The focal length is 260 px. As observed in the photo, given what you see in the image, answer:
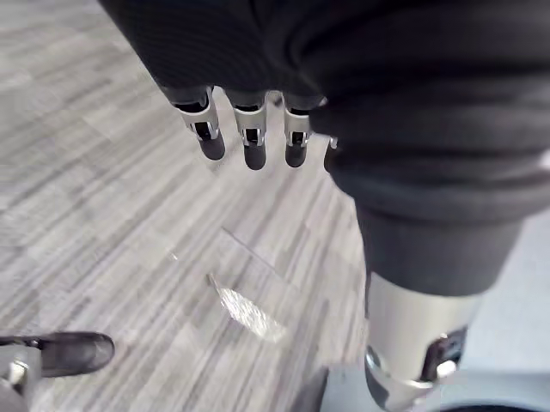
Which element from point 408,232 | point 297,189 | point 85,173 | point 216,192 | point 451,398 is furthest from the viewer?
point 297,189

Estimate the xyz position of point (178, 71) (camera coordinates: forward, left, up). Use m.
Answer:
(0.083, 0.033, 0.046)

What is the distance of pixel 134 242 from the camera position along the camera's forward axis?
56.3cm

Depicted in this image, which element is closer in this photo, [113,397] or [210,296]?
[113,397]

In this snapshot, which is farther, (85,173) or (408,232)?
(85,173)

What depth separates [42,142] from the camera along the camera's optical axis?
534 millimetres

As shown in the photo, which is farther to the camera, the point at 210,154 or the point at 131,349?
the point at 131,349

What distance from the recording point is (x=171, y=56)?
0.075 meters

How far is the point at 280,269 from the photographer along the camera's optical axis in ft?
2.512

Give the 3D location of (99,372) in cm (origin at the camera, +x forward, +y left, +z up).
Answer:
(45.2, 31.8, -27.4)

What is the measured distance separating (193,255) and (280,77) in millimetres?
607

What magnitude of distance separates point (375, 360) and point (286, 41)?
0.109 meters

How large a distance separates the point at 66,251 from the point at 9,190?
149 millimetres

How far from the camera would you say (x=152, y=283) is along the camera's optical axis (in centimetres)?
55.2

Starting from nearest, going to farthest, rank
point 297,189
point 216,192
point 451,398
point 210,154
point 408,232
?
1. point 408,232
2. point 210,154
3. point 451,398
4. point 216,192
5. point 297,189

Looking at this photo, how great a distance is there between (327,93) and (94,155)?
0.691 meters

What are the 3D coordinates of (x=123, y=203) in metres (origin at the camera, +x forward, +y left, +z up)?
(0.580, 0.354, 0.025)

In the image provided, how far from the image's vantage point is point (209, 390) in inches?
21.15

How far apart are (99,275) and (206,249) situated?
223 mm

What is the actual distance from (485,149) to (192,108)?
0.126 m

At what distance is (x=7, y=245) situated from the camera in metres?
0.443

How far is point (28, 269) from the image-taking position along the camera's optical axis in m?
0.448

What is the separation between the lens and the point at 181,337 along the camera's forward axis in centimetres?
54.4
